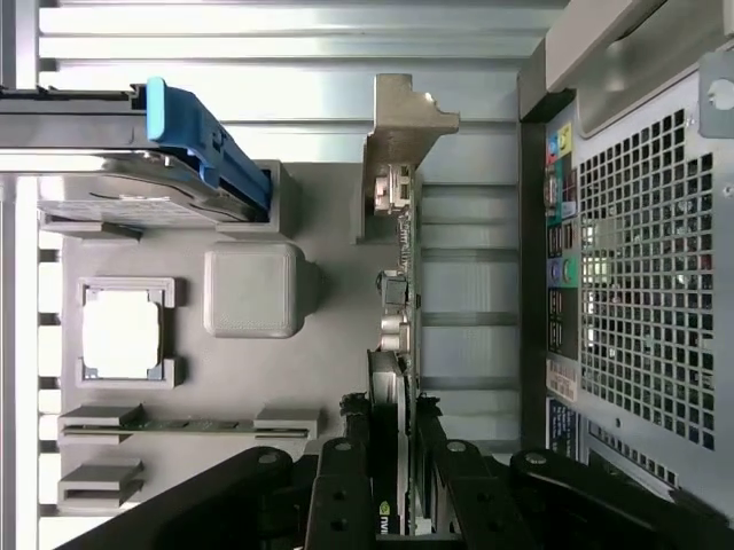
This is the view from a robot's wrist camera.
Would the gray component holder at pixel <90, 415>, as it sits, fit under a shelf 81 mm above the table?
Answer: Yes.
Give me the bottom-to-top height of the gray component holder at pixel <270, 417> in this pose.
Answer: 31 mm.
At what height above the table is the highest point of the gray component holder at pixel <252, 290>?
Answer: 147 mm.
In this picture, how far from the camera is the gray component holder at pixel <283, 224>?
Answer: 243 mm.
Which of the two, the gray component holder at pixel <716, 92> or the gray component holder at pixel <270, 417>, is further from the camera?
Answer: The gray component holder at pixel <270, 417>.
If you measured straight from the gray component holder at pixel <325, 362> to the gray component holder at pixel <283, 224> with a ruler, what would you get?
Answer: 87 mm.
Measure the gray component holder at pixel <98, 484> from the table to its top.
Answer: 32 mm.
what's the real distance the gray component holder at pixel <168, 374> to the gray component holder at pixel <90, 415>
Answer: 47 mm.
